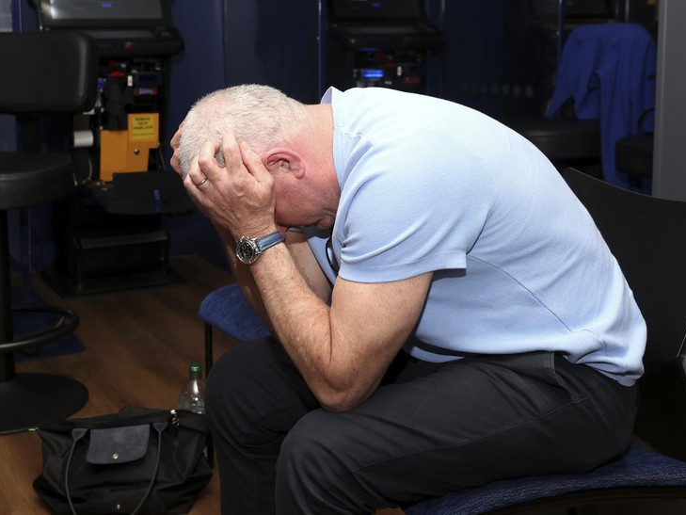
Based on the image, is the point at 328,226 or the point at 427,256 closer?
the point at 427,256

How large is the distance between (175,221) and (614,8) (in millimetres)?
2757

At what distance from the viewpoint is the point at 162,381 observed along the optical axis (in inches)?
118

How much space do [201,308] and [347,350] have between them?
1.04 metres

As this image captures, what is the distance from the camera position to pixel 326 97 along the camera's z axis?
1.61 metres

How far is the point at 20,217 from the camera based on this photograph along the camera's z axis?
343 cm

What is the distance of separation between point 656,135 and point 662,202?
3.77 ft

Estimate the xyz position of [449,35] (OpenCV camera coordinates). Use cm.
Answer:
(53, -111, 471)

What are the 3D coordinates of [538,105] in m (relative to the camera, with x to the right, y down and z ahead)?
(0.95, -0.73, 4.58)

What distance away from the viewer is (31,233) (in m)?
4.16

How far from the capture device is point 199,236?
458 cm

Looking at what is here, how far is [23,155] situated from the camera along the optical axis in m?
2.78

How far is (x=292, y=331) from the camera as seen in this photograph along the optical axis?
1.42 m

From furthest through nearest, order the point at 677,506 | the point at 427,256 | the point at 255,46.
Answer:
1. the point at 255,46
2. the point at 677,506
3. the point at 427,256

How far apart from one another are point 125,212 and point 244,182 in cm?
242

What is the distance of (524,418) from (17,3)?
276cm

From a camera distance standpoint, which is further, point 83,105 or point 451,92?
point 451,92

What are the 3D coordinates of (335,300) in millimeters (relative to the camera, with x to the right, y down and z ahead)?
(-11, 63, 1377)

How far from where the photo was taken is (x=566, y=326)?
1454mm

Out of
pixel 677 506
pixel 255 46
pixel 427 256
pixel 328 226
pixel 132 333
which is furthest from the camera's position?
pixel 255 46

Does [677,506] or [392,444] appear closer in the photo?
[392,444]

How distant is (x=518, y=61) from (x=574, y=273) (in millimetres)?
3355

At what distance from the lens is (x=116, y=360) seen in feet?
10.5
